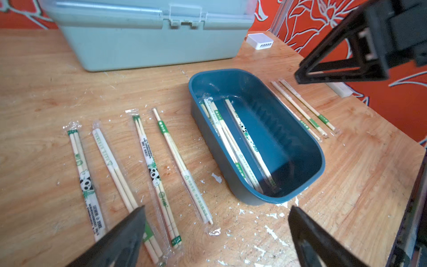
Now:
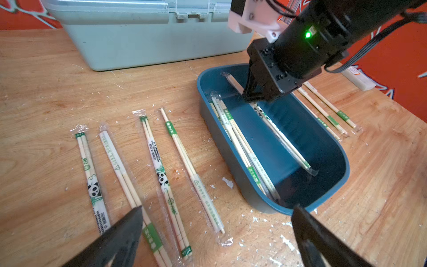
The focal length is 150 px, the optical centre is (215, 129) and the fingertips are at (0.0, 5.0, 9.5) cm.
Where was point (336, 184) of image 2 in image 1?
[311, 177]
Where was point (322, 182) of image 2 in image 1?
[302, 177]
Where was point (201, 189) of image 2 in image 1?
[191, 183]
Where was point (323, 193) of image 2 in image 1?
[301, 184]
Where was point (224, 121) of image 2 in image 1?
[214, 121]
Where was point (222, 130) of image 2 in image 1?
[212, 129]
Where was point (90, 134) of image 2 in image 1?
[82, 131]
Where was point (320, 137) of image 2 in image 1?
[301, 137]
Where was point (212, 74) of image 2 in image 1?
[204, 77]
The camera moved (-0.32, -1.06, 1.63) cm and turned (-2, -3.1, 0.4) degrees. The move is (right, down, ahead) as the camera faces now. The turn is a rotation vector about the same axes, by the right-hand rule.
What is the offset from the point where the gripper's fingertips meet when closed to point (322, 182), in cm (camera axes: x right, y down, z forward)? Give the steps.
Same point in image 1: (302, 177)
Lens distortion: small
Without the rotation = (302, 177) rotated by (2, 3.1, -0.4) degrees = (313, 172)
Disparity in y = 172 − 182 = -10 px
Pixels from centre = 172 − 129 = 43 px
Depth = (focal length × move down − pixels from centre × move ahead) ÷ disparity = (150 × (-1.06) − 43 × 1.63) ÷ (-10) = (-159 − 70.09) ÷ (-10) = -229.09 ÷ (-10) = 22.9 cm
Right of the camera ≈ 16.4 cm
Down from the camera ≈ 7.7 cm
Offset = (right, down, depth) − fingertips = (16.4, 7.7, 22.9) − (0.0, 5.0, 9.5) = (16.4, 2.7, 13.4) cm
Would closing now pinch that exact spot? no
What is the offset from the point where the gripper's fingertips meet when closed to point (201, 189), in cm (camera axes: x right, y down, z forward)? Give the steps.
Same point in image 1: (191, 183)
Lens distortion: small
Without the rotation = (191, 183) rotated by (2, 3.1, -0.4) degrees = (200, 177)
Disparity in y = 177 − 189 = -12 px
Pixels from centre = 177 − 129 = 48 px
Depth = (focal length × move down − pixels from centre × move ahead) ÷ disparity = (150 × (-1.06) − 48 × 1.63) ÷ (-12) = (-159 − 78.24) ÷ (-12) = -237.24 ÷ (-12) = 19.8 cm
Right of the camera ≈ -1.9 cm
Down from the camera ≈ 7.4 cm
Offset = (right, down, depth) − fingertips = (-1.9, 7.4, 19.8) − (0.0, 5.0, 9.5) = (-1.9, 2.4, 10.3) cm
Would closing now pinch that exact spot? no
